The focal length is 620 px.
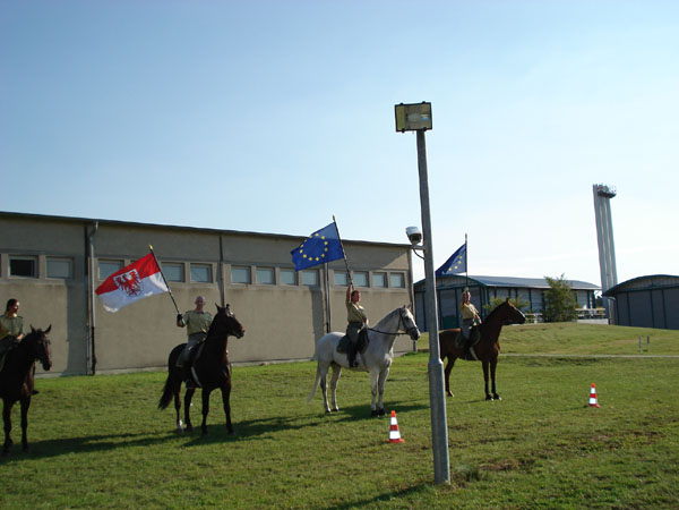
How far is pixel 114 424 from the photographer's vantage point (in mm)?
15305

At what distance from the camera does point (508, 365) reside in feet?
97.4

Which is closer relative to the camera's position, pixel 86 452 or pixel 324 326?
pixel 86 452

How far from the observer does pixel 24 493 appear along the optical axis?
8.99 metres

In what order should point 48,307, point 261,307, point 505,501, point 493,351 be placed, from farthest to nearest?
point 261,307
point 48,307
point 493,351
point 505,501

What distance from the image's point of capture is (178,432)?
44.5 feet

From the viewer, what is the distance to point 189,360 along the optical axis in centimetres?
1355

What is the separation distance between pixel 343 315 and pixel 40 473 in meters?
27.4

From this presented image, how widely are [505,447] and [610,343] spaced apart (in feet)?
111

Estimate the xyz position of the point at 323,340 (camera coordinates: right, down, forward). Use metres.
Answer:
(-0.44, 2.29, 16.50)

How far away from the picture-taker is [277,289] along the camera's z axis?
3419 centimetres

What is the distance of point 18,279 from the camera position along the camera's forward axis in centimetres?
2591

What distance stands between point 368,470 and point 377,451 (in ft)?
4.70

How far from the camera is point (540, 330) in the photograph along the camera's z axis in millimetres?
47125

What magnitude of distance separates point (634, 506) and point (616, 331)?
1774 inches

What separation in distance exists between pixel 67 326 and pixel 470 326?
18.0 m

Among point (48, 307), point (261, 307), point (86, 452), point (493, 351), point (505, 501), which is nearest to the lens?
point (505, 501)

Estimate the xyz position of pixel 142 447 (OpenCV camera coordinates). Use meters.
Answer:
(-3.89, 3.78, 12.12)

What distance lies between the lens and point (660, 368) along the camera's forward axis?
24.8 metres

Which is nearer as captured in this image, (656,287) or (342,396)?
(342,396)

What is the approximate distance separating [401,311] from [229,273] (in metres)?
18.5

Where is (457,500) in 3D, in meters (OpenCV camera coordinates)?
(1.43, 2.97, 7.46)

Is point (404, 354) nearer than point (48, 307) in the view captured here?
No
